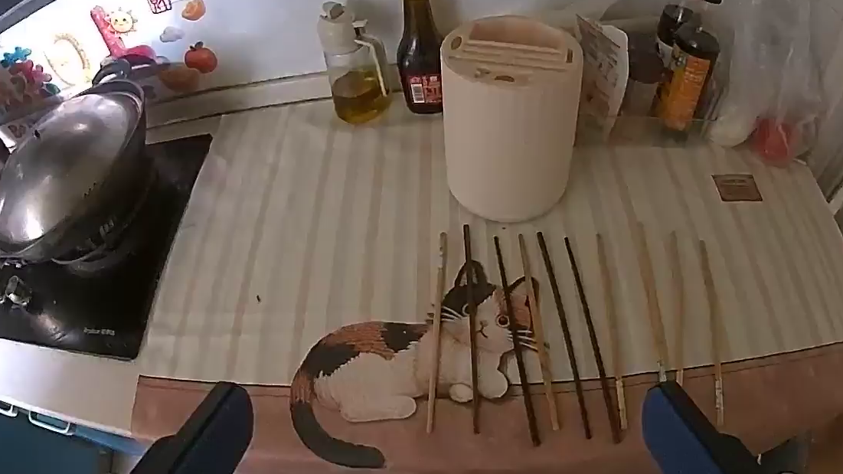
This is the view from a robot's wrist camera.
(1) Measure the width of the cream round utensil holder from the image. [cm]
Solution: 14.5cm
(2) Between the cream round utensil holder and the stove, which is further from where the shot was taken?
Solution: The stove
